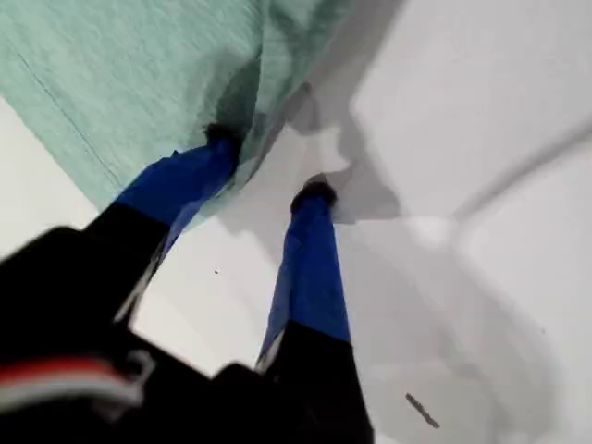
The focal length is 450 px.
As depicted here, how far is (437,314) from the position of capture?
0.515 feet

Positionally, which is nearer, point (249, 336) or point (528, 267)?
point (528, 267)

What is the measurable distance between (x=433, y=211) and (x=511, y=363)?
0.063 metres

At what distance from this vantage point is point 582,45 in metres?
0.100

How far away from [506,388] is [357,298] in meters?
0.060

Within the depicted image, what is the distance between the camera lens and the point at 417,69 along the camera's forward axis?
0.382 feet

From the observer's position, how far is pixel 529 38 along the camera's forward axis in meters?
0.104

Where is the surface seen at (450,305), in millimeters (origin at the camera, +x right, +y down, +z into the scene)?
(53, 28, 153)

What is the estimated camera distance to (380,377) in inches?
7.32

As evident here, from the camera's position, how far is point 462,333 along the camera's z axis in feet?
0.516

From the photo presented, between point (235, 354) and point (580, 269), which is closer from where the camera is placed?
point (580, 269)

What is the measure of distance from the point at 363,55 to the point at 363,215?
0.050 meters

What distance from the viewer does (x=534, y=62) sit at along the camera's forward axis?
10.6cm

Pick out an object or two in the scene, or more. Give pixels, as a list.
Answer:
- cloth [138,66]

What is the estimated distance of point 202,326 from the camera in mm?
218

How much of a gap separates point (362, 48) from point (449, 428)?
152 millimetres

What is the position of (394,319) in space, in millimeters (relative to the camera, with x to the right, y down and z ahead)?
(37, 36, 166)

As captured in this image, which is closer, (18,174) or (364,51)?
(364,51)
